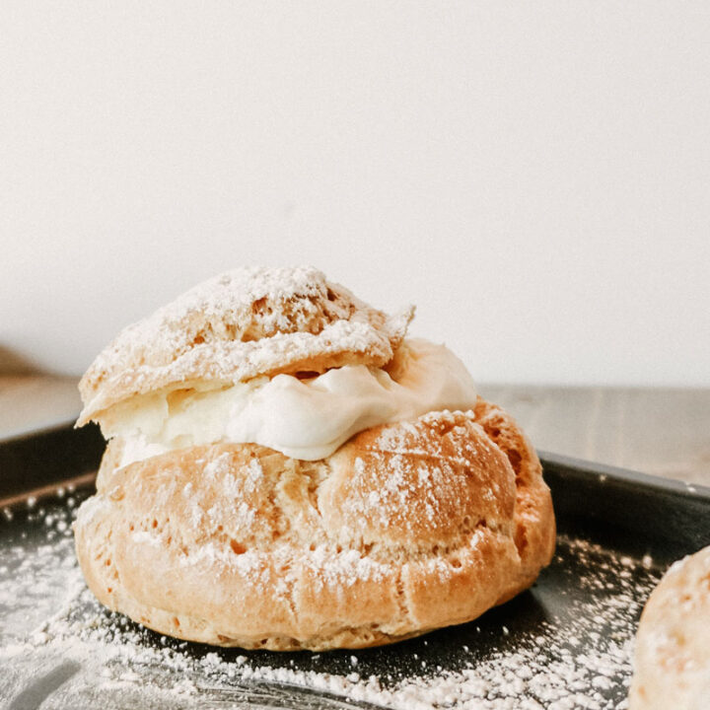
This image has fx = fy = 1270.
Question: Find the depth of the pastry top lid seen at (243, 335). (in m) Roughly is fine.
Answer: Around 0.23 metres.

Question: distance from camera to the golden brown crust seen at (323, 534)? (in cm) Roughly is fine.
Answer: Around 22 centimetres.

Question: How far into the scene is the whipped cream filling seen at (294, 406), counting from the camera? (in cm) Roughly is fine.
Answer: Around 21 centimetres.

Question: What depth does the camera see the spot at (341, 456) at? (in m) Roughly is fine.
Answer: Around 0.22 metres.

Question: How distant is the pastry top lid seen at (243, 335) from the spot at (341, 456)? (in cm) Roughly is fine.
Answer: Around 3 centimetres.

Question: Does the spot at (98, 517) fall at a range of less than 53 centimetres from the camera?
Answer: Yes.

